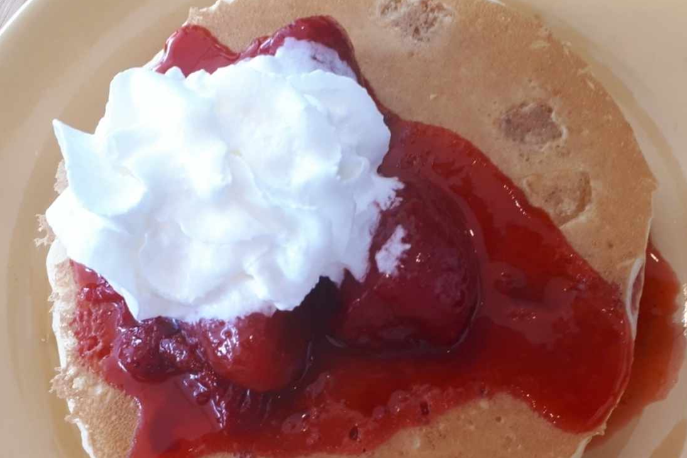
The red strawberry sauce — how wide is it in reality?
Answer:
11.9cm
Measure the chunk of cooked strawberry @ (412, 278) for me, longest side.
Answer:
3.6cm
Could you tell me how long the swirl of whipped cream is in the real world?
Answer:
7.3cm
